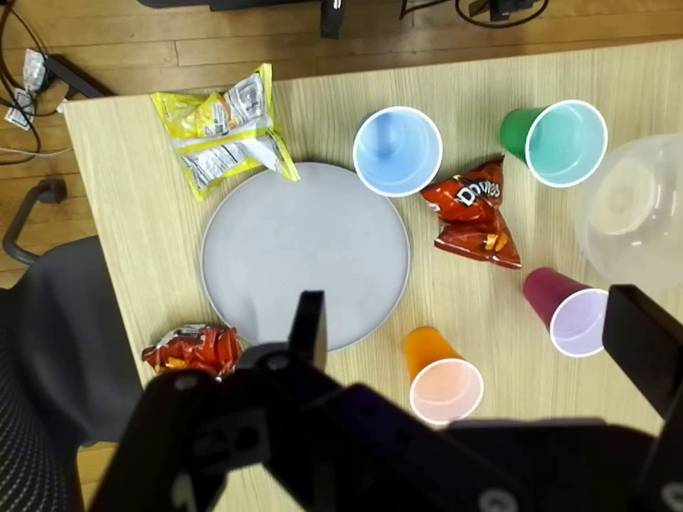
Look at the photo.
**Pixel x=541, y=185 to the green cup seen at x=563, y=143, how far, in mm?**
85 mm

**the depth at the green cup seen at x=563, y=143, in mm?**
600 mm

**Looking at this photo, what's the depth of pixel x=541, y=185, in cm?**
67.6 cm

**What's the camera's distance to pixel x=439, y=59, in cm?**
136.2 cm

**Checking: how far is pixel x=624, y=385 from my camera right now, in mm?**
799 mm

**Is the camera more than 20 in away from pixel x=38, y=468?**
Yes

